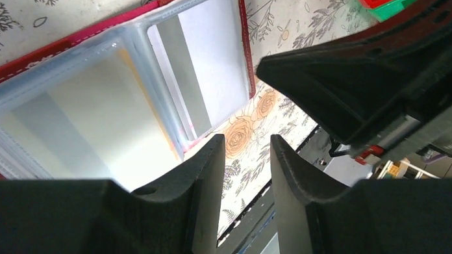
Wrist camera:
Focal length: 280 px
sideways move needed to align with the red cover at <1, 73>? 9.4 cm to the left
Let me know the depth of the red cover at <1, 73>. 10.5 cm
